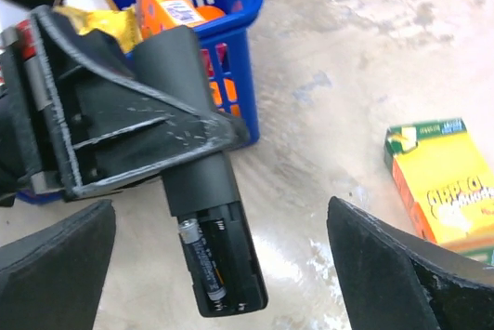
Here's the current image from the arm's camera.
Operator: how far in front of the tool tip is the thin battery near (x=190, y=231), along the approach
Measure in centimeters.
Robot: 0.7 cm
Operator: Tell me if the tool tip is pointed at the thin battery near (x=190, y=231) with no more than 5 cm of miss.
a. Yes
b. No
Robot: a
